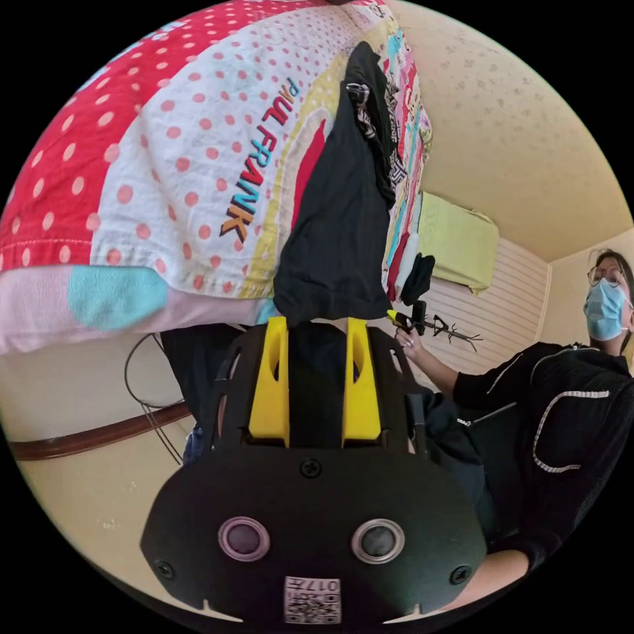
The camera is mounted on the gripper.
Prompt: the depth at the point at 212,222, in inches? Return JSON.
Response: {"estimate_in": 4.4}

Prompt: Estimate the camera's range to the point at 170,301. Report lengths in inches. Return JSON.
Response: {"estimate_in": 4.6}

Prompt: what depth is the point at 220,280 at
Report lengths in inches. Return JSON.
Response: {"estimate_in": 5.5}

Prompt: Quick check: how far is the point at 212,222 from the point at 212,317, in inches? Return JSON.
Response: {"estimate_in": 4.0}

